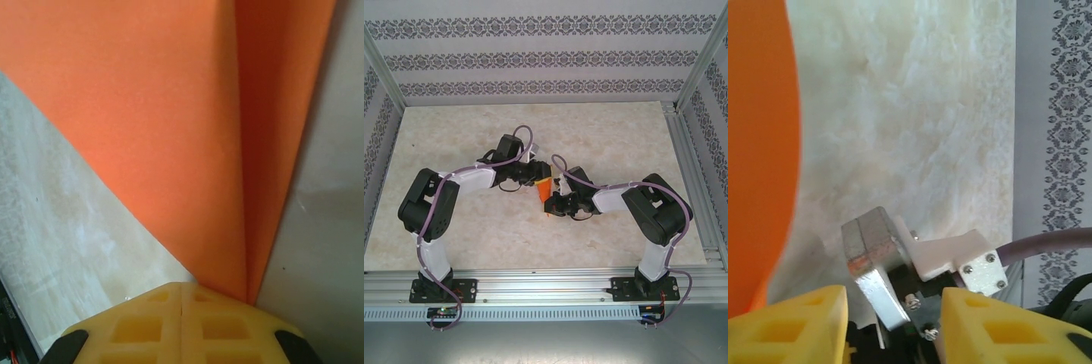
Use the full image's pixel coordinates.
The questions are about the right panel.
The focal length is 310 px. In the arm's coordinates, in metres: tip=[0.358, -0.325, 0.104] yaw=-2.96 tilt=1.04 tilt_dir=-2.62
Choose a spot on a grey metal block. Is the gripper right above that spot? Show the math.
Grey metal block: pixel (870, 249)
Where the gripper would land: (737, 247)
Error right in the picture ≈ 0.015 m
Error up in the picture ≈ 0.007 m
Picture right, in the arm's axes = (cos(yaw), sin(yaw)) = (cos(-2.96), sin(-2.96)) = (-0.984, -0.181)
Picture up, in the arm's axes = (-sin(yaw), cos(yaw)) = (0.181, -0.984)
Move = error right × picture right + error up × picture up = 0.015 × (-0.984, -0.181) + 0.007 × (0.181, -0.984) = (-0.013, -0.010) m
Goal = tip + move = (0.358, -0.325) + (-0.013, -0.010) = (0.345, -0.335) m
Distance to move = √((-0.013)² + (-0.010)²) = 0.016 m
Lined up (within 0.02 m)? 0.016 < 0.02, so yes
